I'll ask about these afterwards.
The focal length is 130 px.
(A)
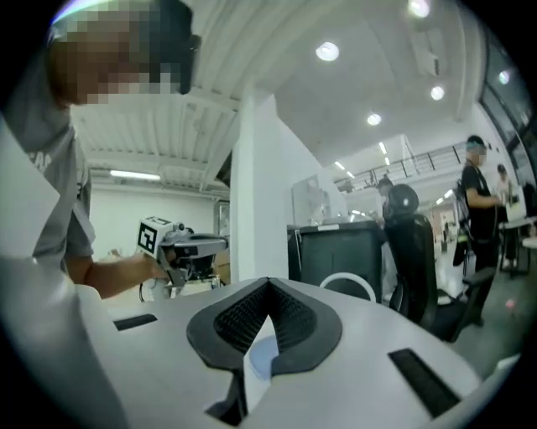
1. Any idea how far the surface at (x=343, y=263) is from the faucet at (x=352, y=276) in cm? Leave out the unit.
38.0
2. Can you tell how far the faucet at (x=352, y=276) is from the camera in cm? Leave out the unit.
33.5
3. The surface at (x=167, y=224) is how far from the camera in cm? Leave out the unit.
23.1
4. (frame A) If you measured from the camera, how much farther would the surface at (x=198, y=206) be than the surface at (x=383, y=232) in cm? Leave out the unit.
283.5
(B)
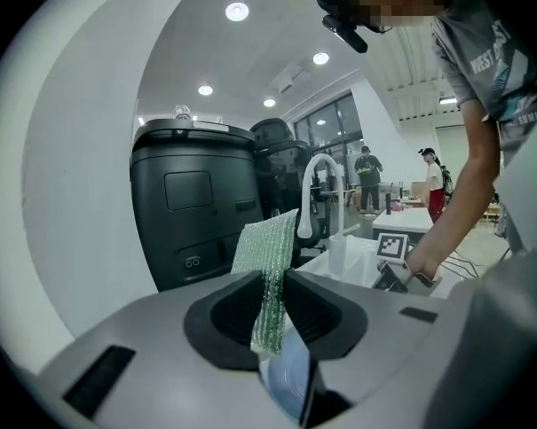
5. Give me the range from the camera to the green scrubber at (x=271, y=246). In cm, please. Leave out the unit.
11.8
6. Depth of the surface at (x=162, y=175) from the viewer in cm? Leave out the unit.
35.6
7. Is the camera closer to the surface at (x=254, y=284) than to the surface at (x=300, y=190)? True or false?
true
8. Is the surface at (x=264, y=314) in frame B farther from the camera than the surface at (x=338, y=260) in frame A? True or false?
false
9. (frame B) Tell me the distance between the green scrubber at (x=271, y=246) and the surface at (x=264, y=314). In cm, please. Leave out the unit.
6.2
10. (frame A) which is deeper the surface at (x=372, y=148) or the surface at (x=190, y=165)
surface at (x=372, y=148)
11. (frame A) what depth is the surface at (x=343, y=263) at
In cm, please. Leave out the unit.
66.0
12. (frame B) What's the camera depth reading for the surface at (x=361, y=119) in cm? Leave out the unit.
337.5
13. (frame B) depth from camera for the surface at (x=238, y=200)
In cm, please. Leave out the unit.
54.4
